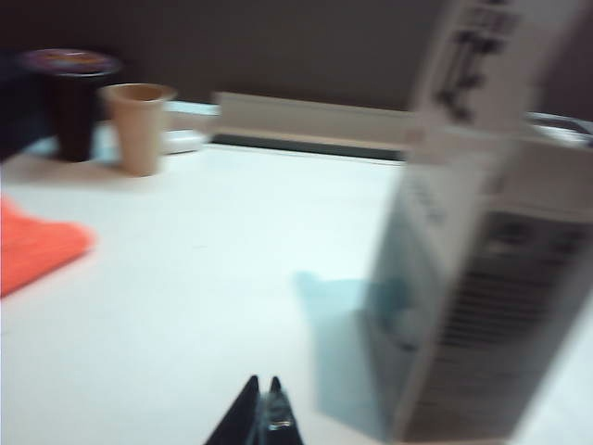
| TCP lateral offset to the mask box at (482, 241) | 0.081 metres right |
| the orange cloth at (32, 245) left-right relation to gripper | Left |
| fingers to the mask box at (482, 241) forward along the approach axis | 0.083 metres |
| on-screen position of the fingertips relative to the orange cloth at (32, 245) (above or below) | Below |
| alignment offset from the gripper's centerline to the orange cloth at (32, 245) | 0.219 metres left, 0.107 metres down |
